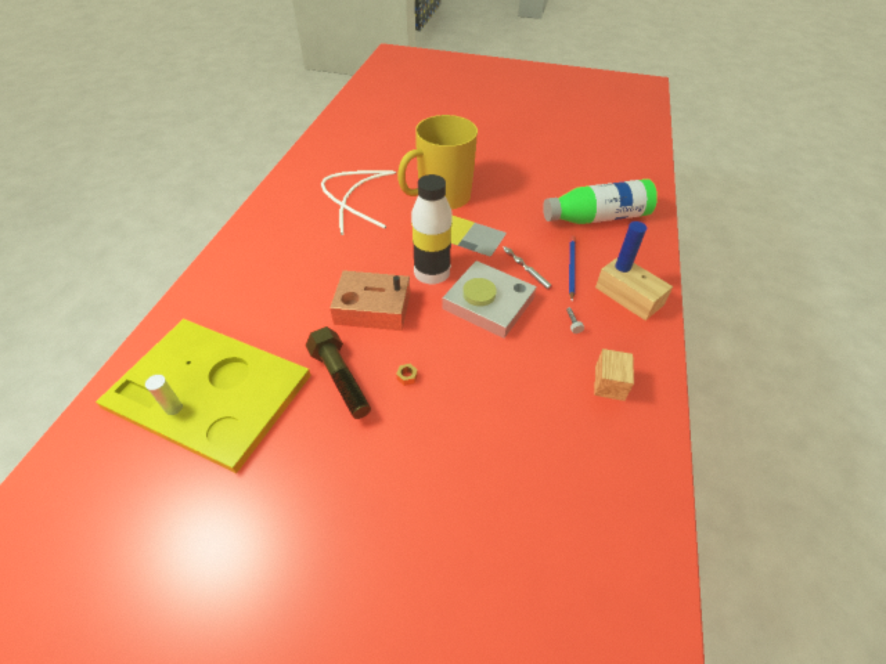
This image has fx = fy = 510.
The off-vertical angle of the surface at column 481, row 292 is 90 deg.
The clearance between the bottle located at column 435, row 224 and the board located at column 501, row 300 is 2.3 cm.
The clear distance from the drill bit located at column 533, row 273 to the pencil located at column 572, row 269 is 2.0 cm.
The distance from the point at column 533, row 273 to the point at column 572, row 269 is 5.0 cm.
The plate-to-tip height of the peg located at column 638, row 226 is 5.9 cm.
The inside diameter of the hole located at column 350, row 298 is 2.0 cm.
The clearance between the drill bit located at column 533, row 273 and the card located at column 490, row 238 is 1.0 cm.
